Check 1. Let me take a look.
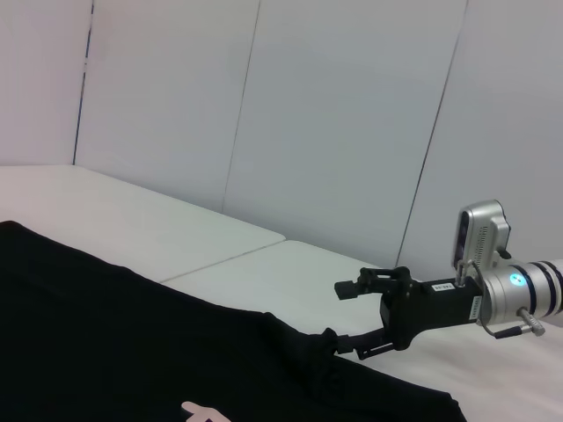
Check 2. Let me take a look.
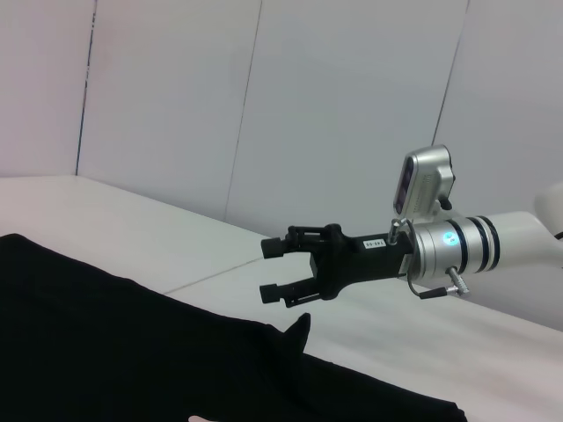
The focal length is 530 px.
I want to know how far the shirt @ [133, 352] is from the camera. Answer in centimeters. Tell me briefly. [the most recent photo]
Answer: The shirt @ [133, 352] appears at a camera distance of 50.7 centimetres.
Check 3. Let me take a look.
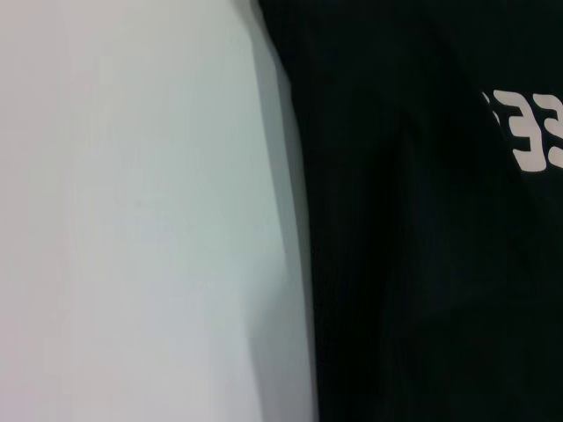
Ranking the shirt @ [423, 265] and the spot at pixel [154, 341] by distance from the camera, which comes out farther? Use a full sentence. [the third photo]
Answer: Of the shirt @ [423, 265] and the spot at pixel [154, 341], the more remote from the camera is the shirt @ [423, 265].
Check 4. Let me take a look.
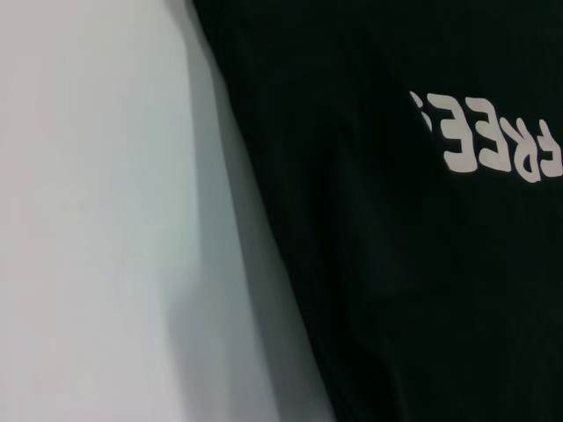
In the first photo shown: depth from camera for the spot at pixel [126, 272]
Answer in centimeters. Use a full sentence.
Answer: The distance between the lens and the spot at pixel [126, 272] is 65.3 centimetres.
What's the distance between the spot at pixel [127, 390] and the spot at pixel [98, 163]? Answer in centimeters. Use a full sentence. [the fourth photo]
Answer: The spot at pixel [98, 163] lies at a distance from the spot at pixel [127, 390] of about 8.2 centimetres.
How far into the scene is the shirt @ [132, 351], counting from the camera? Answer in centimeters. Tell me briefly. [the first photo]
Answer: The shirt @ [132, 351] lies at roughly 48.7 centimetres from the camera.
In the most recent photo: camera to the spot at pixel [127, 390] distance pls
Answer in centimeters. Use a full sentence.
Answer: The distance from the camera to the spot at pixel [127, 390] comes out to 17.8 centimetres.
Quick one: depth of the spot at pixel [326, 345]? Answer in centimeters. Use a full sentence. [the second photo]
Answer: The image puts the spot at pixel [326, 345] at a depth of 61.0 centimetres.
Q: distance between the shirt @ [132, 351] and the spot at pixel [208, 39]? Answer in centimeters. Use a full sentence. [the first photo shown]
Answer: The spot at pixel [208, 39] lies at a distance from the shirt @ [132, 351] of about 68.3 centimetres.
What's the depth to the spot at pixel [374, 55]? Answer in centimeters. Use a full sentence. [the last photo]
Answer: As far as I can tell, the spot at pixel [374, 55] is 31.4 centimetres from the camera.
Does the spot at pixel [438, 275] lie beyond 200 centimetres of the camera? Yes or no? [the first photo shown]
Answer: no
